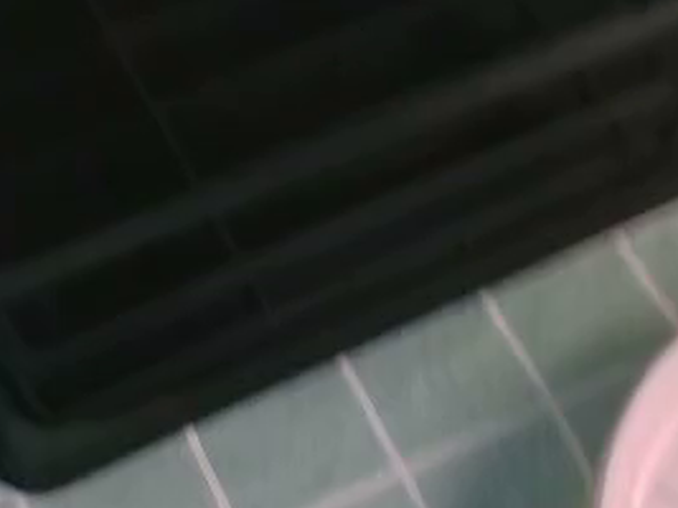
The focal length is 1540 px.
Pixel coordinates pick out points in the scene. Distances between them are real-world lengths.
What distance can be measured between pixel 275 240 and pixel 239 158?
0.036 metres

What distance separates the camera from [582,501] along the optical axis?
430 millimetres

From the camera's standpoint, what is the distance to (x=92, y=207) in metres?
0.471

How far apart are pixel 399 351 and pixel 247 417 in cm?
4.8

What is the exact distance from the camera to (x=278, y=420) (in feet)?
1.447

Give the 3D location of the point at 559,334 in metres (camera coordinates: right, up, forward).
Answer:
(0.065, -0.023, 0.456)

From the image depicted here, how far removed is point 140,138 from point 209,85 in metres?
0.029

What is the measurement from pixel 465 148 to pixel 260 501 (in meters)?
0.126

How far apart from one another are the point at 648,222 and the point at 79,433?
0.182 m

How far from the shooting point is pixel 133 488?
0.430m

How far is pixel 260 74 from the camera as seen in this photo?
49.6 centimetres

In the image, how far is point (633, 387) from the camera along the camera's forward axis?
17.63 inches

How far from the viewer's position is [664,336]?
1.494 feet

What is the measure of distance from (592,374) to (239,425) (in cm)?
10.2

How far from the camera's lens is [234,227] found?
46.1 cm

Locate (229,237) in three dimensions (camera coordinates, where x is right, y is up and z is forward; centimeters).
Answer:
(-3.2, 0.5, 45.9)

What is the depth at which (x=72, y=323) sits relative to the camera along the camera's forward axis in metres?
0.441

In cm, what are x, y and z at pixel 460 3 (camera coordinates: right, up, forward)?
(4.1, 8.3, 51.0)
